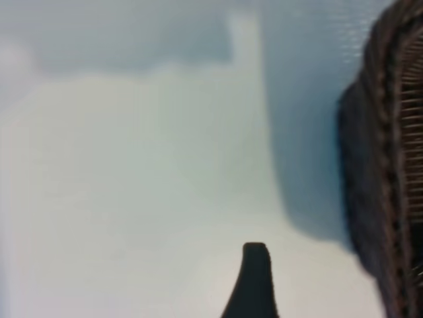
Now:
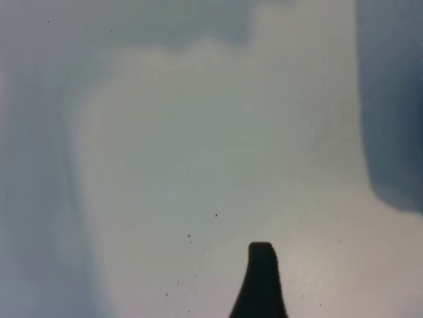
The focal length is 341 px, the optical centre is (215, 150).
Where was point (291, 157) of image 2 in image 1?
[200, 185]
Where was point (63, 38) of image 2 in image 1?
out of view
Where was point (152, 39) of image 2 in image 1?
[19, 28]
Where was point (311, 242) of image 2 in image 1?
[223, 285]
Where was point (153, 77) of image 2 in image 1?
[20, 78]
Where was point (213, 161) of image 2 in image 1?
[103, 190]
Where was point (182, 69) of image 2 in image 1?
[62, 71]
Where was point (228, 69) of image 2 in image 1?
[124, 75]
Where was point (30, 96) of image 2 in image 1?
out of view
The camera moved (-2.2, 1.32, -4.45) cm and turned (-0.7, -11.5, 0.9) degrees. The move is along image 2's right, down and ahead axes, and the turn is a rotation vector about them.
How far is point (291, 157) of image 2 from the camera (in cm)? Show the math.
In image 1: (200, 185)
Lens distortion: small
Without the rotation = (200, 185) rotated by (0.7, 11.5, -0.9) degrees = (269, 181)
Shift in y = 181 − 157 = 24 px
Pixels from centre = 181 − 150 = 31 px
Depth = (focal length × move down − pixels from centre × move ahead) / shift = (341 × 1.32 − 31 × (-4.45)) / 24 = (450.12 − (-137.95)) / 24 = 588.07 / 24 = 24.5 cm
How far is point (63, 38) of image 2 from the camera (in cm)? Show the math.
In image 1: out of view, so can't triangulate
Depth by eye ≈ 25.6 cm
